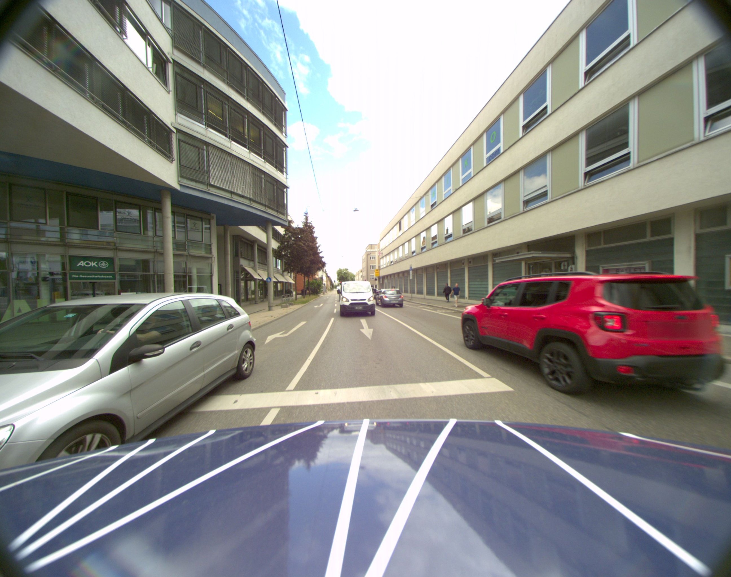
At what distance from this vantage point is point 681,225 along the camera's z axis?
798cm

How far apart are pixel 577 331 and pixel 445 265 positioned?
2316cm

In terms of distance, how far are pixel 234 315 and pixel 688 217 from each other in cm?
1288

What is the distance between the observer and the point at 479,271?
19.5 m

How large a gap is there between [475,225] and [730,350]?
1751 centimetres

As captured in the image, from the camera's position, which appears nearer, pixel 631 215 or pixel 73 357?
pixel 73 357

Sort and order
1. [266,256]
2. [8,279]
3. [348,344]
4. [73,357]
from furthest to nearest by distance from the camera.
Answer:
1. [266,256]
2. [8,279]
3. [348,344]
4. [73,357]

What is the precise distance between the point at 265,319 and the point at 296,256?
54.9 feet

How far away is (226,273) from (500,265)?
24138 millimetres

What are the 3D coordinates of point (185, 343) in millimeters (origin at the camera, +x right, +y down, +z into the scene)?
(-2327, 667, 3298)

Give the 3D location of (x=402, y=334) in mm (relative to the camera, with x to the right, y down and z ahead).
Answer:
(1218, 1506, 8903)

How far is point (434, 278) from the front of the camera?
2872cm

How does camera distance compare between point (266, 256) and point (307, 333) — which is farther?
point (266, 256)

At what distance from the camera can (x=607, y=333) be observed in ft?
9.52

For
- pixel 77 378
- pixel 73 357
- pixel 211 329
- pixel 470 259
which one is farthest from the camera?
pixel 470 259

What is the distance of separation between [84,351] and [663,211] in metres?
13.7

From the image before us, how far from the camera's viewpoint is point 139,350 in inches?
114

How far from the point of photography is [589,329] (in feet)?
10.2

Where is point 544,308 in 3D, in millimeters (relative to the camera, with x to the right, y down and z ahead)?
(2773, 267, 4013)

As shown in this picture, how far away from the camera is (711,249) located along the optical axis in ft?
24.0

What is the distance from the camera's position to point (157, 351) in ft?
10.3

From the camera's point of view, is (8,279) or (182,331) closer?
(182,331)

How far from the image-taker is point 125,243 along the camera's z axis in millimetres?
13910
